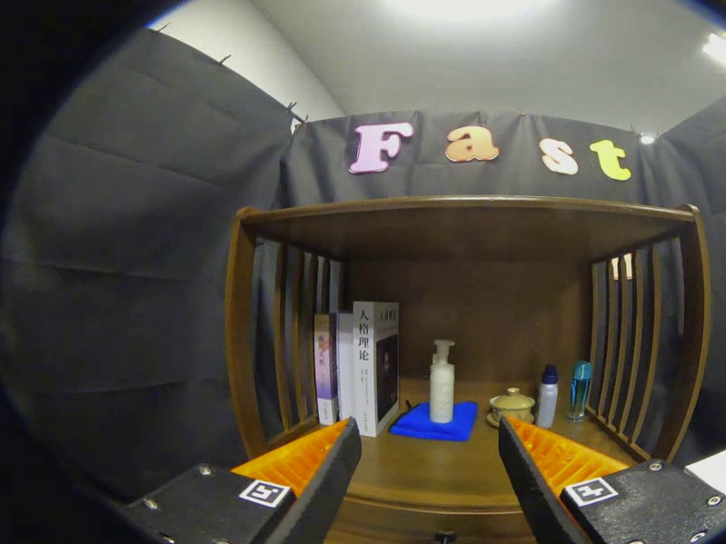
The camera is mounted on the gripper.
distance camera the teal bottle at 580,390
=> That's 39.0 cm.
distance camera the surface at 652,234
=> That's 23.9 cm.
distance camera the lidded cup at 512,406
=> That's 40.9 cm.
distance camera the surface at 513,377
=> That's 52.0 cm.
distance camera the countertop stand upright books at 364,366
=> That's 44.8 cm.
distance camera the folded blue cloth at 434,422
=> That's 44.9 cm.
